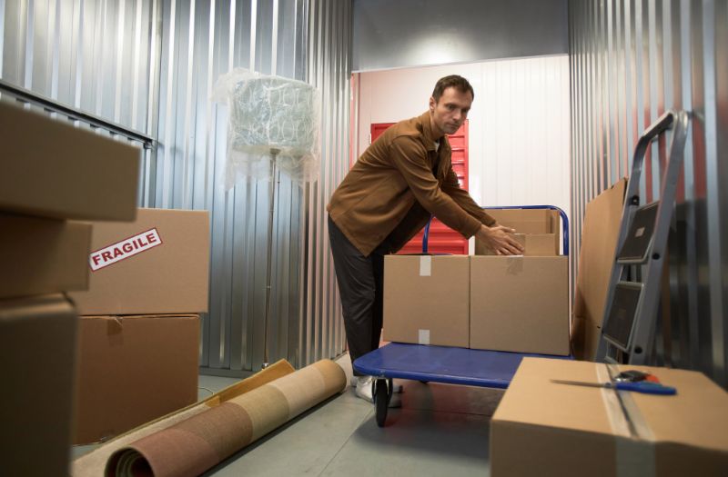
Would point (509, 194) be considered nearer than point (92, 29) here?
No

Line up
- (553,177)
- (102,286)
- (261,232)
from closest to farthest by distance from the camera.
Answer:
(102,286), (261,232), (553,177)

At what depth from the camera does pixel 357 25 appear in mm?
3521

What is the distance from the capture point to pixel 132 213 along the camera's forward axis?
26.7 inches

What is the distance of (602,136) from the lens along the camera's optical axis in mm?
2137

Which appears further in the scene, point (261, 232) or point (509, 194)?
point (509, 194)

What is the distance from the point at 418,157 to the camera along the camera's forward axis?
85.1 inches

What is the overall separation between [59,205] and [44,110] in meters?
2.02

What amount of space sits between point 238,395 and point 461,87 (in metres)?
1.64

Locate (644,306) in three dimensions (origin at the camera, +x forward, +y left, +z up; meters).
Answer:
(1.18, -0.69, -0.17)

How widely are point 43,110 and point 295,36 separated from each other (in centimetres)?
134

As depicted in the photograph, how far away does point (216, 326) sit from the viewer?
2781 mm

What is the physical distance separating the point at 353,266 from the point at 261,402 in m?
0.82

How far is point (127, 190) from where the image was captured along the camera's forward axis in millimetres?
667

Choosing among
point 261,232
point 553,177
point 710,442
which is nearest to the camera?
point 710,442

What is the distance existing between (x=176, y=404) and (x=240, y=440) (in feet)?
1.53

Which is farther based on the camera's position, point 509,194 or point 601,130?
point 509,194

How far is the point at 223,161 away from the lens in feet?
9.23

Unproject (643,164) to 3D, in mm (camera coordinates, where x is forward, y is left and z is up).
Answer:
(1571, -915, 241)

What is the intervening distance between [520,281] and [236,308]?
1.60 metres

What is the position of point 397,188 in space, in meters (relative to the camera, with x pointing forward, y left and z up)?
(2.30, -0.16, 0.24)

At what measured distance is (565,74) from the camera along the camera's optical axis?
4512mm

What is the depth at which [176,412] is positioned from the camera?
1.68 meters
